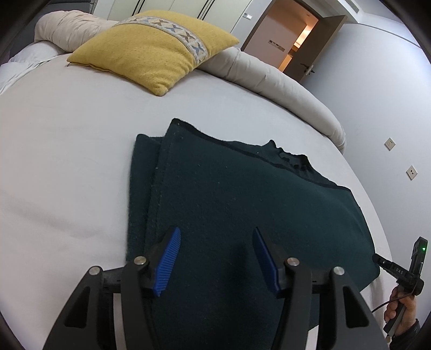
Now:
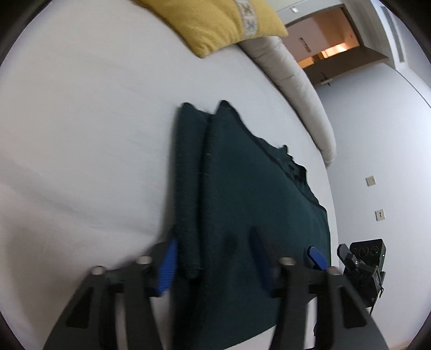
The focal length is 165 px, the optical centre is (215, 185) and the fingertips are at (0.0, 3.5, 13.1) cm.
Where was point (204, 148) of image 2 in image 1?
[157, 164]
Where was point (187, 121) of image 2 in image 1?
[138, 148]
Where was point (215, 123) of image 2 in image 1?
[164, 140]
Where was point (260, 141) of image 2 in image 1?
[231, 143]
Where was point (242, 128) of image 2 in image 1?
[199, 136]
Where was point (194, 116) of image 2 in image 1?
[146, 142]
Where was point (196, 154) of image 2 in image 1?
[147, 171]
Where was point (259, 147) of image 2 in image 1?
[228, 148]
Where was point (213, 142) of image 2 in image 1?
[162, 156]
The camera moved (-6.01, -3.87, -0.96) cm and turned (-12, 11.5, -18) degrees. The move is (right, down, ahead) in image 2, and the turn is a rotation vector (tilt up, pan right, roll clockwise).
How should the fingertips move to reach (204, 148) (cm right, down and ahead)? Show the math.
Same point in image 1: (157, 164)
Lens distortion: small
With the camera's turn undone = (157, 164) rotated by (12, -11.5, 18) degrees = (129, 98)
Disparity in x = 129 - 204 = -75 px
Pixels from centre = 129 - 215 = -86 px
Depth = (focal length · move right - pixels from centre · move ahead) / disparity = (165 · (-6.01) - (-86) · (-0.96)) / (-75) = (-991.65 - 82.56) / (-75) = -1074.21 / (-75) = 14.3 cm
Right of the camera = (x - centre x) · depth / focal length = (204 - 215) · 14.3 / 165 = -1.0 cm
Down from the camera = (y - centre y) · depth / focal length = (148 - 185) · 14.3 / 165 = -3.2 cm
From the fingertips = (right, down, depth) - fingertips = (-1.0, -3.2, 14.3) - (0.0, 3.5, 13.1) = (-1.0, -6.7, 1.2) cm
Between the fingers? no
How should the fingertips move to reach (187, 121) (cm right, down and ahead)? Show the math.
Same point in image 1: (138, 148)
Lens distortion: too large to triangulate
Depth ≈ 13.9 cm
Right of the camera ≈ -2.5 cm
Down from the camera ≈ -5.7 cm
From the fingertips = (right, down, depth) - fingertips = (-2.5, -5.7, 13.9) - (0.0, 3.5, 13.1) = (-2.5, -9.2, 0.8) cm
Between the fingers? no
